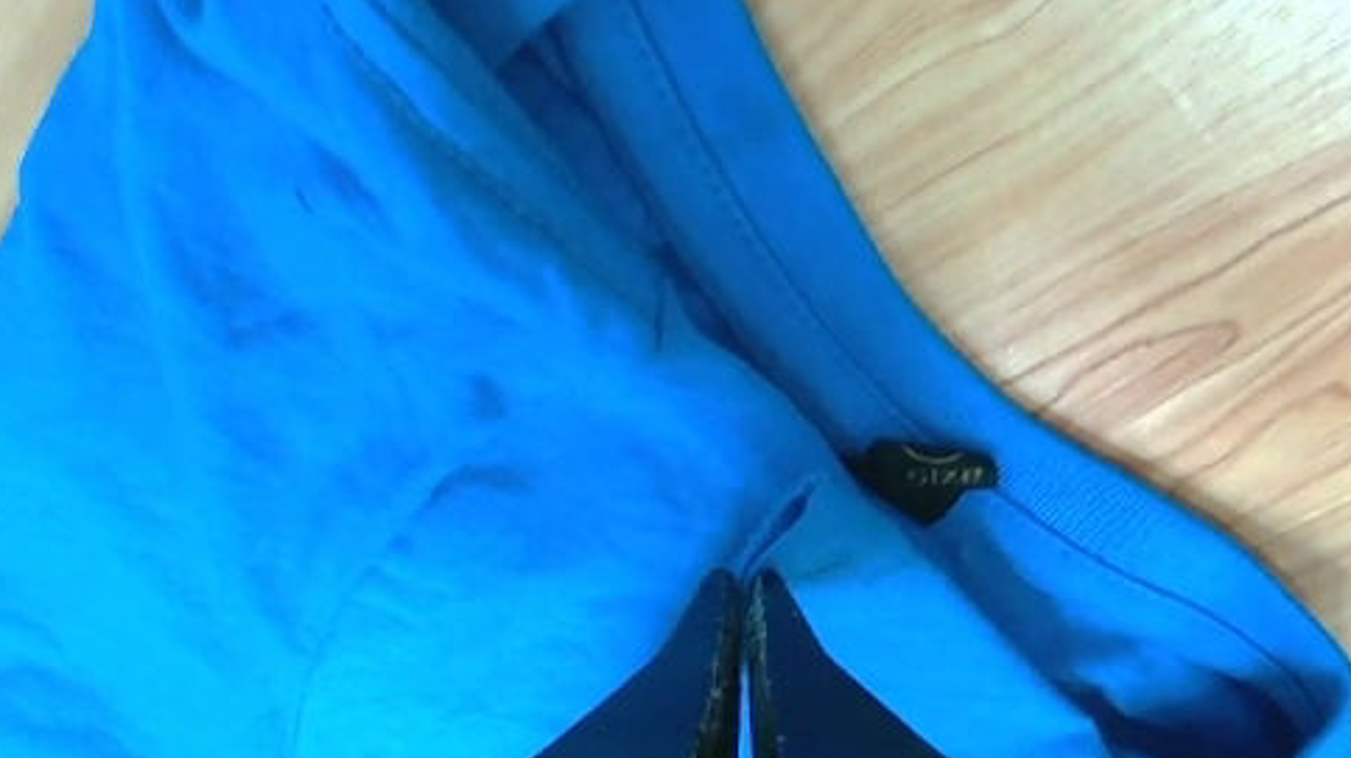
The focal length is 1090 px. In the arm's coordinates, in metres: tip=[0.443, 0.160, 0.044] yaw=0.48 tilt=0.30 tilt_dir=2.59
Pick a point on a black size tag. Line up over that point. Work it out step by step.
Black size tag: at (907, 476)
Going straight down, the gripper lands at: (760, 548)
Offset right in the picture ≈ 0.020 m
Offset up in the picture ≈ 0.011 m
Picture right, in the arm's axes = (cos(yaw), sin(yaw)) = (cos(0.48), sin(0.48)) = (0.887, 0.462)
Picture up, in the arm's axes = (-sin(yaw), cos(yaw)) = (-0.462, 0.887)
Move = offset right × picture right + offset up × picture up = 0.020 × (0.887, 0.462) + 0.011 × (-0.462, 0.887) = (0.013, 0.019) m
Goal = tip + move = (0.443, 0.160) + (0.013, 0.019) = (0.456, 0.179) m
Length of the move = √(0.013² + 0.019²) = 0.023 m
Lined up before the move (within 0.02 m)? 0.023 ≥ 0.02, so no
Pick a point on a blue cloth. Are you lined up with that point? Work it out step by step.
Blue cloth: at (434, 309)
Going straight down, the gripper lands at: (760, 548)
Offset right in the picture ≈ -0.042 m
Offset up in the picture ≈ 0.038 m
Picture right, in the arm's axes = (cos(yaw), sin(yaw)) = (cos(0.48), sin(0.48)) = (0.887, 0.462)
Picture up, in the arm's axes = (-sin(yaw), cos(yaw)) = (-0.462, 0.887)
Move = offset right × picture right + offset up × picture up = -0.042 × (0.887, 0.462) + 0.038 × (-0.462, 0.887) = (-0.055, 0.014) m
Goal = tip + move = (0.443, 0.160) + (-0.055, 0.014) = (0.388, 0.174) m
Length of the move = √((-0.055)² + 0.014²) = 0.057 m
Lined up (within 0.02 m)? 0.057 ≥ 0.02, so no
